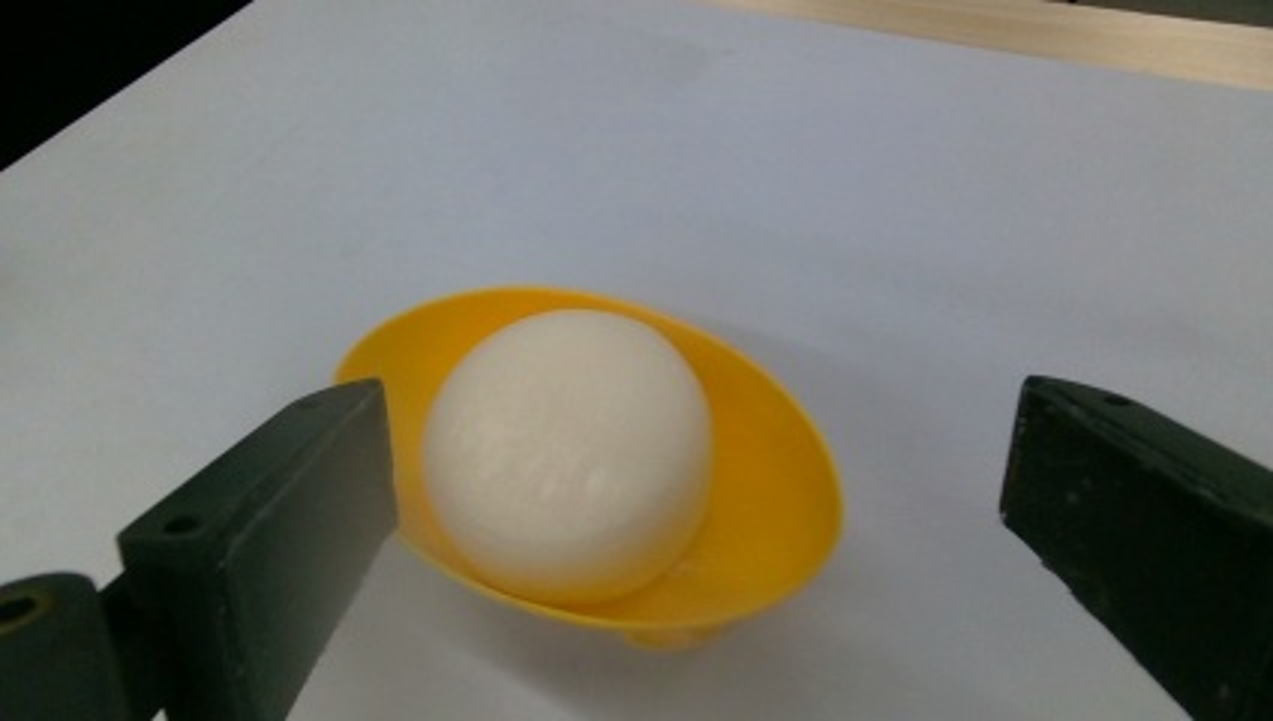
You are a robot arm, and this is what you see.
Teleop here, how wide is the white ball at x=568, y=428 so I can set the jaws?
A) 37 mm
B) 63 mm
B) 63 mm

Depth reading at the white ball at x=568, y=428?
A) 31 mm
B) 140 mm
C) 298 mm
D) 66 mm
B) 140 mm

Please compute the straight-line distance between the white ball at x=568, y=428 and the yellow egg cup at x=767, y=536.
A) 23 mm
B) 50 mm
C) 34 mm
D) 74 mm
B) 50 mm

